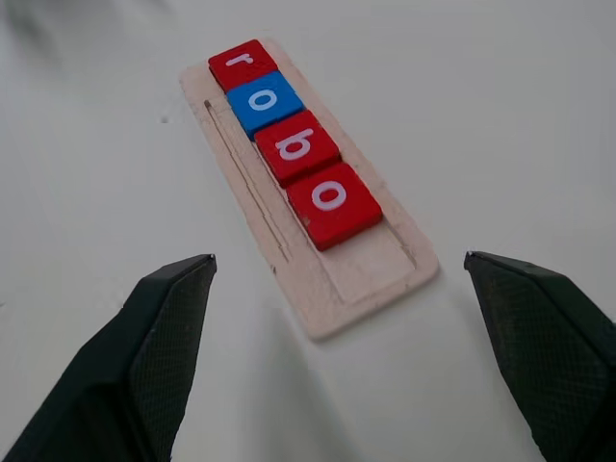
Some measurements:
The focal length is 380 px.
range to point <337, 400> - 0.126 meters
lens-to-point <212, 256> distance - 0.103 meters
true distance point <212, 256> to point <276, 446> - 0.068 meters
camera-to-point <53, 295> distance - 0.158 meters
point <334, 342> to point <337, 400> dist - 0.020 meters
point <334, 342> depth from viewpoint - 0.136 meters
